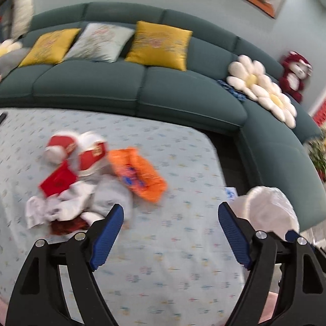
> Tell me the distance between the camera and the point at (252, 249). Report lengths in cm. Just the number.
6.3
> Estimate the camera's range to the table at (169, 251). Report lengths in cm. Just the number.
26.6
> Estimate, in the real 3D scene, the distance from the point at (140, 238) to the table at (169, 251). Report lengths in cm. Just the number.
6.1
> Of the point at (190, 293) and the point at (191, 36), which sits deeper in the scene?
point at (191, 36)
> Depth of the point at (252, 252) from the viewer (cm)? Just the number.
6.1
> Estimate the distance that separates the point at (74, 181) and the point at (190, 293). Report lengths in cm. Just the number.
33.5
